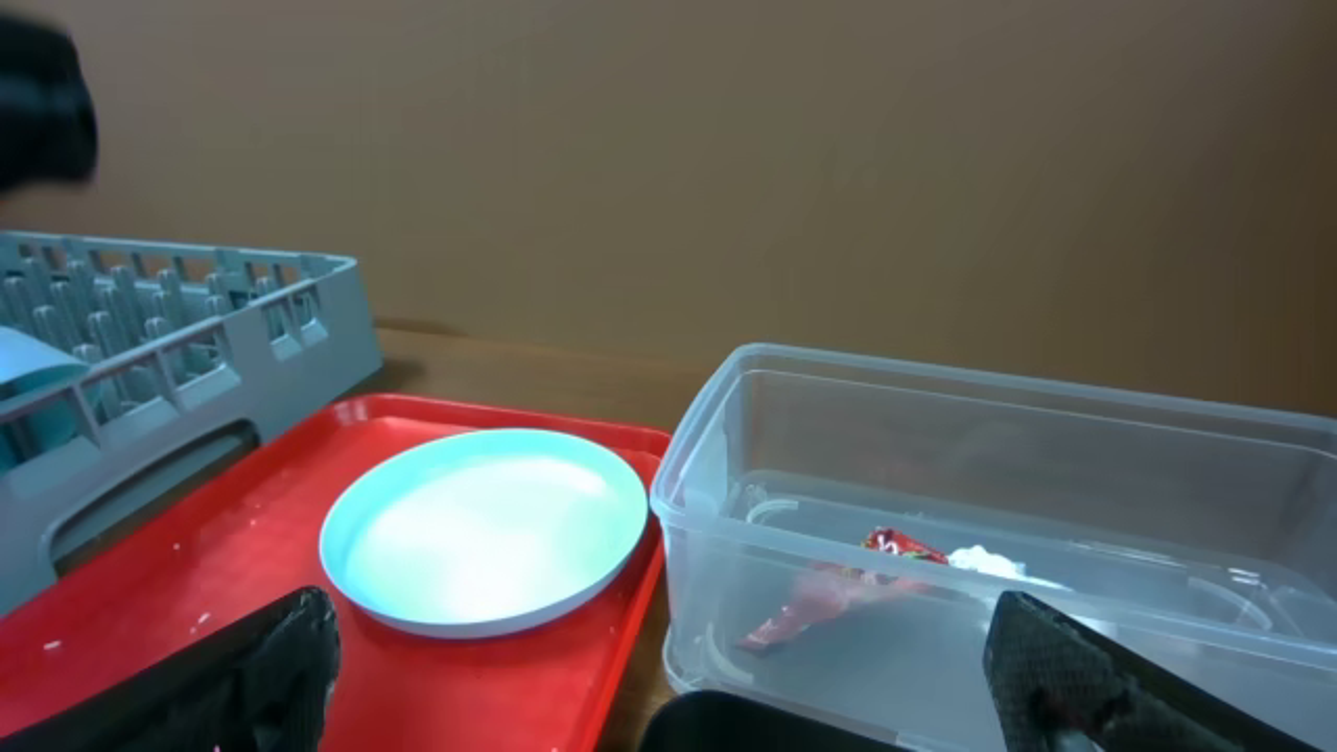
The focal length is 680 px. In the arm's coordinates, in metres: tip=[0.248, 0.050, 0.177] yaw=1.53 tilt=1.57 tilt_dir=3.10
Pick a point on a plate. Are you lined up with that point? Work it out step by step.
Plate: at (485, 529)
Where the gripper would land if lowered vertically: below the image
Offset right in the image ≈ -0.104 m
Offset up in the image ≈ 0.256 m
Image right, in the arm's axes = (cos(yaw), sin(yaw)) = (cos(1.53), sin(1.53)) = (0.041, 0.999)
Image up, in the arm's axes = (-sin(yaw), cos(yaw)) = (-0.999, 0.041)
Move = offset right × image right + offset up × image up = -0.104 × (0.041, 0.999) + 0.256 × (-0.999, 0.041) = (-0.260, -0.093) m
Target = tip + move = (0.248, 0.050) + (-0.260, -0.093) = (-0.012, -0.043) m
Distance to move = √((-0.260)² + (-0.093)²) = 0.276 m
Lined up (within 0.02 m)? 0.276 ≥ 0.02, so no
